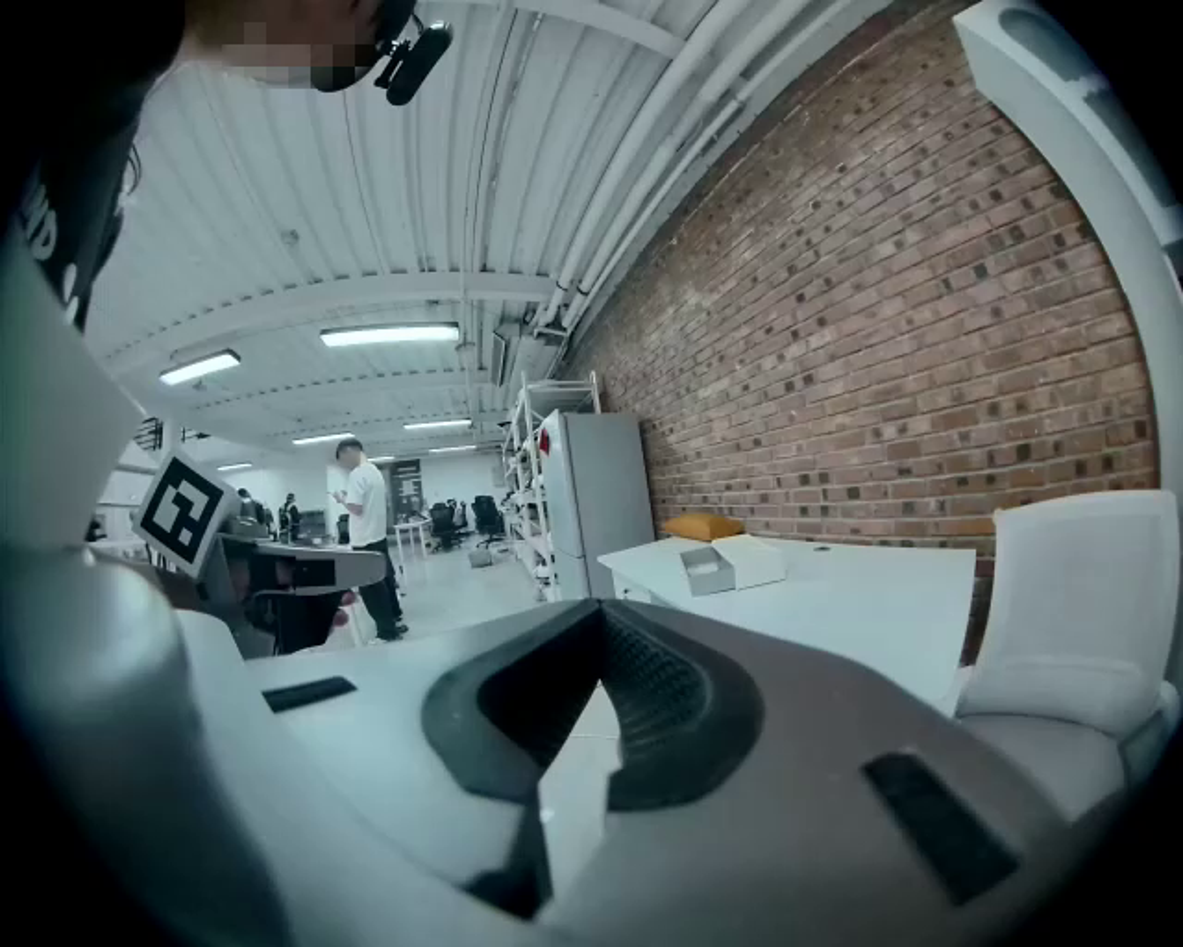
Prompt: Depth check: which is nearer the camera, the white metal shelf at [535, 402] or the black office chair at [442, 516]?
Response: the white metal shelf

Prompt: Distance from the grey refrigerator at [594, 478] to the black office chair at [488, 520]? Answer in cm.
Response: 367.4 cm

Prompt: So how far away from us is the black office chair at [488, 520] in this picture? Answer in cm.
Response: 462.8 cm

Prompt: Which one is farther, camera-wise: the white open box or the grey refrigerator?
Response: the grey refrigerator

